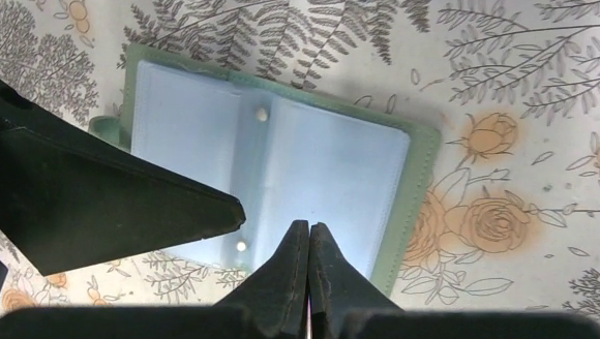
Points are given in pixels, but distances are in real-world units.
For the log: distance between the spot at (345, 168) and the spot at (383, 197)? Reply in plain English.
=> The real-world distance between the spot at (345, 168) and the spot at (383, 197) is approximately 2.2 centimeters.
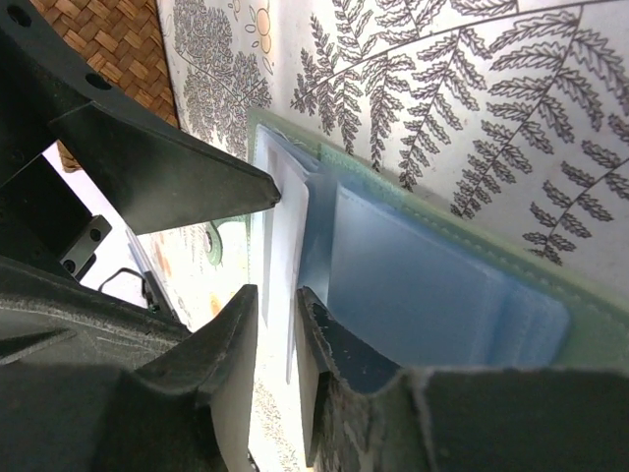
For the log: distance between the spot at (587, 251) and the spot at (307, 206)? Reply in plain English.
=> The real-world distance between the spot at (587, 251) and the spot at (307, 206) is approximately 8.7 centimeters.
